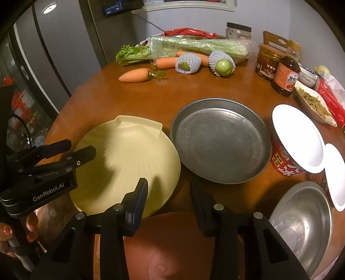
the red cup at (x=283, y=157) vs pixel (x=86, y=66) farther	pixel (x=86, y=66)
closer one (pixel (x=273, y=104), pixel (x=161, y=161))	pixel (x=161, y=161)
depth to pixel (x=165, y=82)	27.1 cm
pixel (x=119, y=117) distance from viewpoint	18.2 cm
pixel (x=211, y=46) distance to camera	25.4 cm
